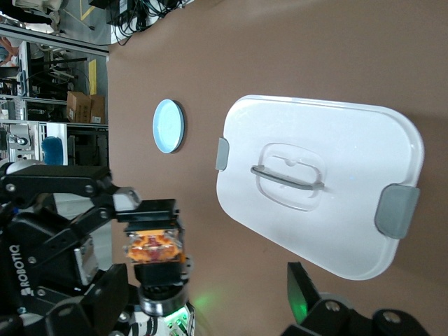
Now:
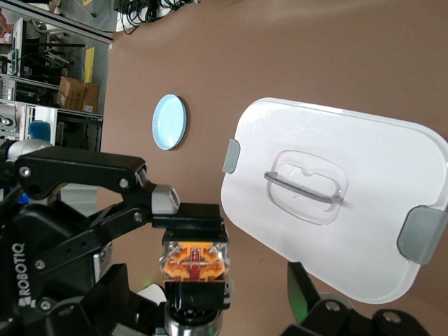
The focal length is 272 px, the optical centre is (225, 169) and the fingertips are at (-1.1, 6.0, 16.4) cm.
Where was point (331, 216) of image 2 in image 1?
[315, 202]
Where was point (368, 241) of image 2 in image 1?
[349, 221]
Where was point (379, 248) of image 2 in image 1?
[359, 228]
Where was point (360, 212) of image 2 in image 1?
[340, 195]
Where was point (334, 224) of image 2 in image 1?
[318, 209]
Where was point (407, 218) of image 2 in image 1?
[381, 197]
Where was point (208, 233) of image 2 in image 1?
[162, 222]
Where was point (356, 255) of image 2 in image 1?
[340, 236]
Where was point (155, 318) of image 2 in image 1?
[134, 299]
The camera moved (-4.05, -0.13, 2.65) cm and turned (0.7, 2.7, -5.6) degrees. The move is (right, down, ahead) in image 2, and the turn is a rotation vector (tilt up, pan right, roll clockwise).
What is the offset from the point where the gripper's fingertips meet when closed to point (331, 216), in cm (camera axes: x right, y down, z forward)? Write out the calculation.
Same point in image 1: (315, 202)
Lens distortion: small
With the camera's turn undone = (315, 202) rotated by (-0.7, -2.7, 5.6) degrees = (297, 213)
Disparity in x = 297 - 331 = -34 px
Pixels from centre = 297 - 225 = 72 px
Depth = (focal length * move right - pixels from centre * move ahead) / disparity = (272 * (-4.05) - 72 * 2.65) / (-34) = (-1101.6 - 190.8) / (-34) = -1292.4 / (-34) = 38.0 cm
Right of the camera ≈ 14.8 cm
Down from the camera ≈ 6.7 cm
From the fingertips = (right, down, depth) - fingertips = (14.8, 6.7, 38.0) - (-1.1, 6.0, 16.4) = (15.9, 0.7, 21.6) cm
Between the fingers? no
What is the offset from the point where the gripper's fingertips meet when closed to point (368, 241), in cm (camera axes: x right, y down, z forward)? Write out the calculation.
Same point in image 1: (349, 221)
Lens distortion: small
With the camera's turn undone = (349, 221) rotated by (-0.7, -2.7, 5.6) degrees = (328, 234)
Disparity in x = 328 - 368 = -40 px
Pixels from centre = 328 - 225 = 103 px
Depth = (focal length * move right - pixels from centre * move ahead) / disparity = (272 * (-4.05) - 103 * 2.65) / (-40) = (-1101.6 - 272.95) / (-40) = -1374.55 / (-40) = 34.4 cm
Right of the camera ≈ 18.3 cm
Down from the camera ≈ 9.3 cm
From the fingertips = (right, down, depth) - fingertips = (18.3, 9.3, 34.4) - (-1.1, 6.0, 16.4) = (19.4, 3.3, 18.0) cm
Between the fingers? no
